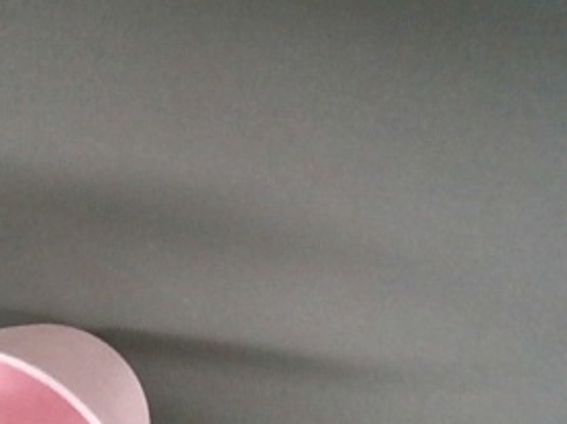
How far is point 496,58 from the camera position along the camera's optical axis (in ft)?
0.80

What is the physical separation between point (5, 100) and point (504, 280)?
16.0 centimetres

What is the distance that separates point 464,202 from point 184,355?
0.315ft

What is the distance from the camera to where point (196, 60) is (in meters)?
0.23

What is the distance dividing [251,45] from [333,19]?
25mm

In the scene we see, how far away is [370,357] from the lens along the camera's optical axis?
0.25m

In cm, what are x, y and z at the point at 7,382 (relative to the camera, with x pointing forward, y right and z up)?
(23.6, -8.7, -5.3)

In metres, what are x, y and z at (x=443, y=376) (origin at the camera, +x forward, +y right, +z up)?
(0.253, 0.049, -0.051)

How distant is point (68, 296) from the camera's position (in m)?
0.23

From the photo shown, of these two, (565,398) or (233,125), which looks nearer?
(233,125)

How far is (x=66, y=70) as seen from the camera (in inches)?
8.86

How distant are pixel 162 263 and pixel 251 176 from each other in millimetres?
38

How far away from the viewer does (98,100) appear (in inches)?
8.95

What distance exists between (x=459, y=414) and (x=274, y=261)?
0.08 metres

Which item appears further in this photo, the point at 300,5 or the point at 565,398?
the point at 565,398

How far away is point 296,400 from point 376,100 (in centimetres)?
9.4

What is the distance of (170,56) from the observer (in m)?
0.23

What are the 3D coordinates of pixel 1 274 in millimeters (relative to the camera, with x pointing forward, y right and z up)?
(229, -85, -19)

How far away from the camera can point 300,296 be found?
243mm

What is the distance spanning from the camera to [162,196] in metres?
0.23
